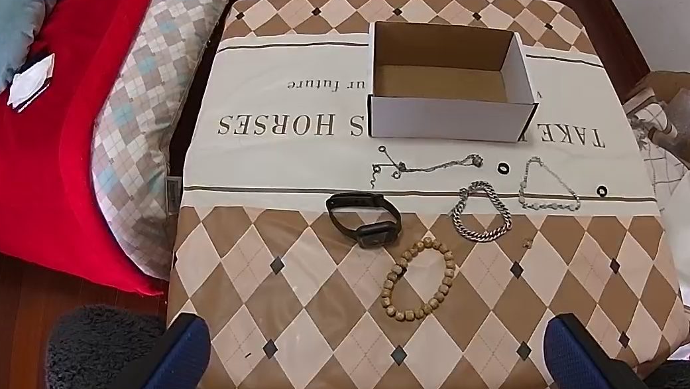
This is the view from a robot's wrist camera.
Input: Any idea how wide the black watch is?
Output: About 6.8 centimeters
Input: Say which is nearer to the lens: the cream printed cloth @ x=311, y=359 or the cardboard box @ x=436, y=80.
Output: The cream printed cloth
